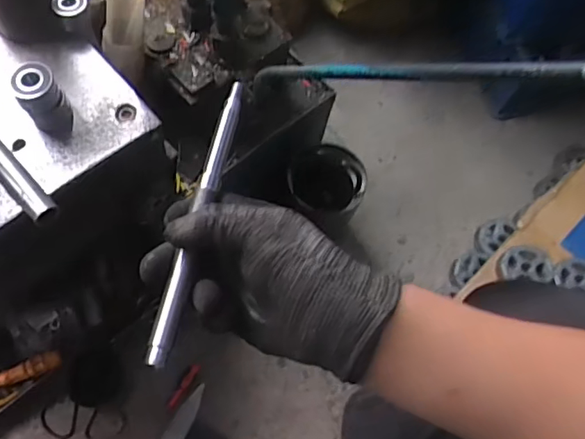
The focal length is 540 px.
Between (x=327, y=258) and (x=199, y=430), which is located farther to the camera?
(x=199, y=430)

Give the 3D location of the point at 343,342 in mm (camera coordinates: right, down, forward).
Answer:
(28, 70, 307)

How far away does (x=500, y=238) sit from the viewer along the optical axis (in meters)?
0.964

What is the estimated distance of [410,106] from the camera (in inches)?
44.13

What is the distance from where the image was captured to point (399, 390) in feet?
1.051

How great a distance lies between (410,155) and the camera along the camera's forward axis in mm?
1053

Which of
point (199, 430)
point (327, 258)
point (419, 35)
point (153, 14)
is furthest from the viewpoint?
point (419, 35)

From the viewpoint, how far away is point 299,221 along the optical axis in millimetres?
323

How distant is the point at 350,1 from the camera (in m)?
1.045

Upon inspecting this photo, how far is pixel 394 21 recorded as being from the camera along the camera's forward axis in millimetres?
1241

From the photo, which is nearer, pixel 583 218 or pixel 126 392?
pixel 126 392

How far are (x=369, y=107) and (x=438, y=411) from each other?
2.820 feet

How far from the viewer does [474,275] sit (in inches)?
36.66

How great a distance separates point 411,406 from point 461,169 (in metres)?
0.830

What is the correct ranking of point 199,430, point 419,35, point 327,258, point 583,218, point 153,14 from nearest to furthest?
point 327,258 < point 153,14 < point 199,430 < point 583,218 < point 419,35

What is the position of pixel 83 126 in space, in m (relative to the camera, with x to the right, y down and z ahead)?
(-0.200, -0.089, 0.493)

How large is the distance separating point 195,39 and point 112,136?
0.228 meters

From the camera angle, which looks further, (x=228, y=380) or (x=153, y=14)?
(x=228, y=380)

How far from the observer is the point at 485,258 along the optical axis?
3.117 feet

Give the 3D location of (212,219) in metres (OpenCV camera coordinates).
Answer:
(-0.049, 0.000, 0.317)

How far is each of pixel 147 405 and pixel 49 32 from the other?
1.772 ft

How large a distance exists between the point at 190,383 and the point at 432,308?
22.93 inches

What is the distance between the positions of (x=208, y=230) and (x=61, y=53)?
0.327m
